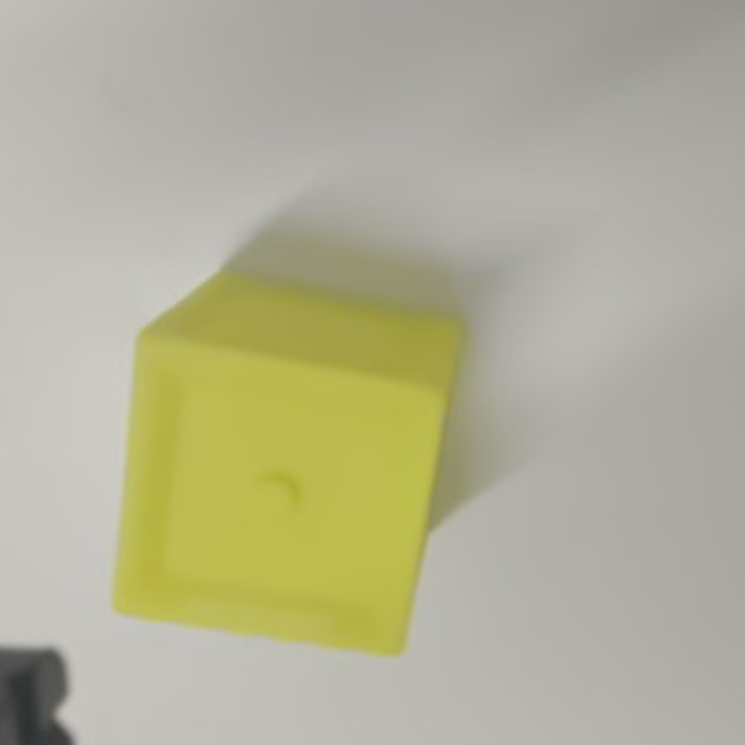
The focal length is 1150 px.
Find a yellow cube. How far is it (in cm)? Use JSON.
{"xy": [291, 405], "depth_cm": 20.5}
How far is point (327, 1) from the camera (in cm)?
23.5
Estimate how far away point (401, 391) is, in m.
0.203
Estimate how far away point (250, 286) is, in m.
0.246
